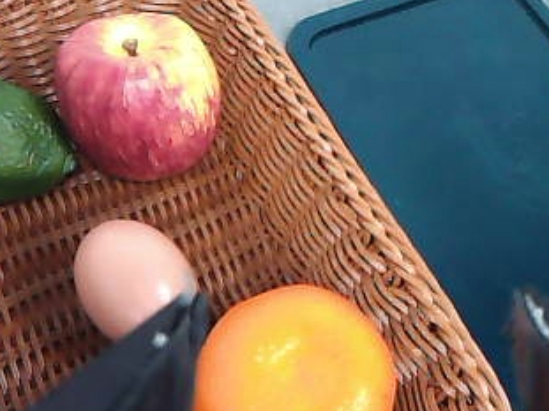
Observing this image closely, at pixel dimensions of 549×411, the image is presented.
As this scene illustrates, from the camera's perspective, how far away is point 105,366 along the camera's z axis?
0.106 metres

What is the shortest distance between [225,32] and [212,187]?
78 mm

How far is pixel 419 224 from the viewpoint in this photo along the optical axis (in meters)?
0.399

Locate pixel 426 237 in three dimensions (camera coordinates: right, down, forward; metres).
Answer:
(0.075, 0.016, 0.396)

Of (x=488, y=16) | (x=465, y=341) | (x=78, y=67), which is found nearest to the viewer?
(x=465, y=341)

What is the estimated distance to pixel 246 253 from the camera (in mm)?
384

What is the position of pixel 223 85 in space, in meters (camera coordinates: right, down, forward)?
(-0.026, -0.061, 0.406)

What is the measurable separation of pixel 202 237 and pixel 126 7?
0.407 ft

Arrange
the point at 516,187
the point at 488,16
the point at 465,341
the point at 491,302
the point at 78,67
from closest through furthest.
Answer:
the point at 465,341, the point at 78,67, the point at 491,302, the point at 516,187, the point at 488,16

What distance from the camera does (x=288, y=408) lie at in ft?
0.943

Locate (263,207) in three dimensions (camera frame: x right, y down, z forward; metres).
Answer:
(-0.005, 0.001, 0.389)

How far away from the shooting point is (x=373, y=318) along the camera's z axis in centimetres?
33.7

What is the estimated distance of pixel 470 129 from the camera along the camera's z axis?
429 millimetres

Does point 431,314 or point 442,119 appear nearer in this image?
point 431,314

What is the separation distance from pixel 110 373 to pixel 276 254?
278 mm

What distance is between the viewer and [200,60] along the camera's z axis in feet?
1.177

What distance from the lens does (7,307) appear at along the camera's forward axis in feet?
1.198

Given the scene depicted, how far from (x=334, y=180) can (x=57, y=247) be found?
0.130m

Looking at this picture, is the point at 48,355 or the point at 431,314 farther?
the point at 48,355

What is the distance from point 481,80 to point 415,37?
1.85 inches

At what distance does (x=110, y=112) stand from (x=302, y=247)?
0.103 metres

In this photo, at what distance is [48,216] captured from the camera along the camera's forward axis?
0.389 meters
